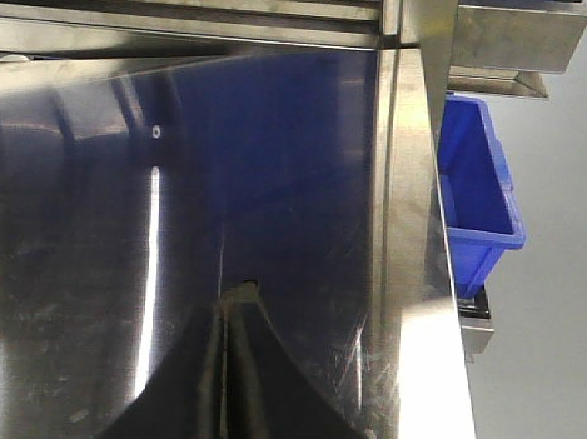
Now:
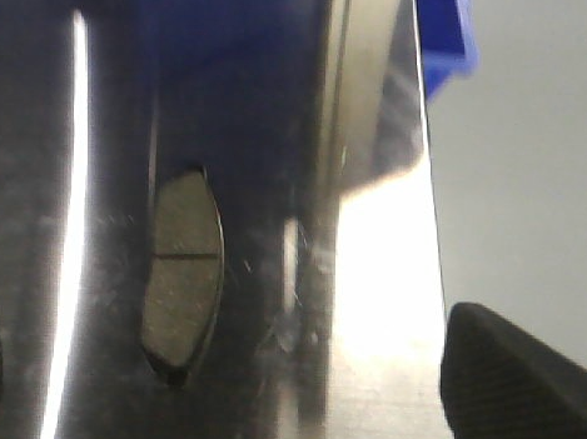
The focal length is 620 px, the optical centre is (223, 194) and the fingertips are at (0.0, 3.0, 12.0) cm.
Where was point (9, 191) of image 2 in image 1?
[97, 300]
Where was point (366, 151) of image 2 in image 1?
[402, 273]
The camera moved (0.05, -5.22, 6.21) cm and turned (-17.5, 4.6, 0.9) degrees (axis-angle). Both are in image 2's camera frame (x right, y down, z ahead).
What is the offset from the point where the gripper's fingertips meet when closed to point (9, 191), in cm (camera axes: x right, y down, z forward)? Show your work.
Match in image 1: (97, 300)
Lens distortion: small
With the camera's turn undone = (97, 300) rotated by (17.5, -4.6, -0.9) degrees = (45, 112)
Disparity in y = 112 − 191 = -79 px
Pixels from centre = 112 − 194 = -82 px
Depth = (focal length × move down − pixels from centre × move ahead) / disparity = (620 × (-5.22) − (-82) × 6.21) / (-79) = (-3236.4 − (-509.22)) / (-79) = -2727.18 / (-79) = 34.5 cm
Right of the camera = (x − centre x) × depth / focal length = (9 − 223) × 34.5 / 620 = -11.9 cm
Down from the camera = (y − centre y) × depth / focal length = (191 − 194) × 34.5 / 620 = -0.2 cm
Offset = (right, down, depth) − fingertips = (-11.9, -0.2, 34.5) − (0.0, 3.0, 12.0) = (-11.9, -3.2, 22.5) cm
Is that point where the fingertips would close? no
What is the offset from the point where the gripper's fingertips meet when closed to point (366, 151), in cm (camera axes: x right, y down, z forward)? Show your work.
Match in image 1: (402, 273)
Lens distortion: small
With the camera's turn undone = (402, 273) rotated by (17.5, -4.6, -0.9) degrees = (350, 80)
Disparity in y = 80 − 151 = -71 px
Pixels from centre = 80 − 194 = -114 px
Depth = (focal length × move down − pixels from centre × move ahead) / disparity = (620 × (-5.22) − (-114) × 6.21) / (-71) = (-3236.4 − (-707.94)) / (-71) = -2528.46 / (-71) = 35.6 cm
Right of the camera = (x − centre x) × depth / focal length = (366 − 223) × 35.6 / 620 = 8.2 cm
Down from the camera = (y − centre y) × depth / focal length = (151 − 194) × 35.6 / 620 = -2.5 cm
Offset = (right, down, depth) − fingertips = (8.2, -2.5, 35.6) − (0.0, 3.0, 12.0) = (8.2, -5.5, 23.6) cm
Is that point where the fingertips would close? no
